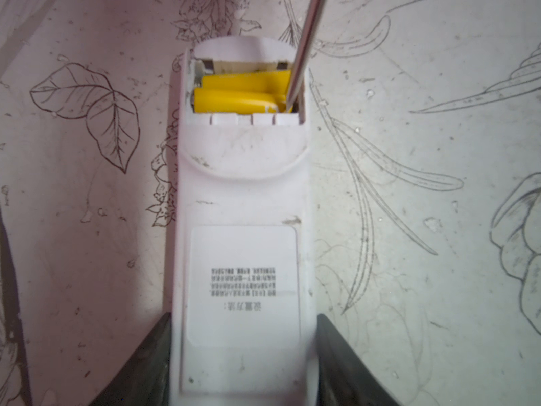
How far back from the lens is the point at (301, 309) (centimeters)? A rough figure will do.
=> ~9 centimeters
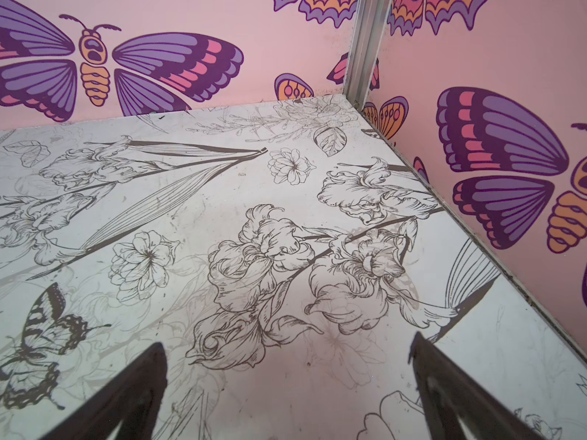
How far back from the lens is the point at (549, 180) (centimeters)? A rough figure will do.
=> ~22 centimeters
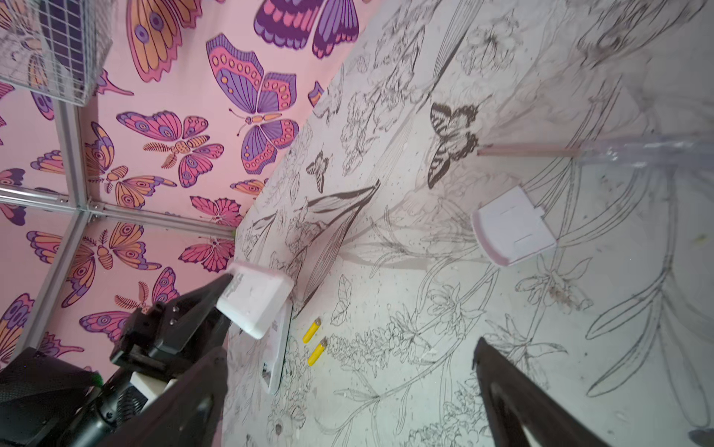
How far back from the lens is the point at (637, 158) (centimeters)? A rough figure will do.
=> ~15 centimeters
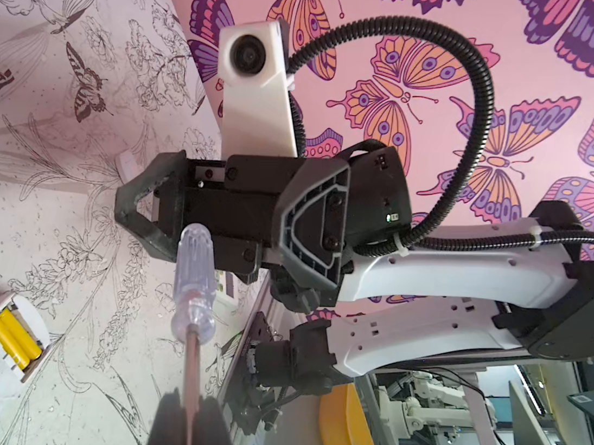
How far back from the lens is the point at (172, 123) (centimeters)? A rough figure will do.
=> ~54 centimeters
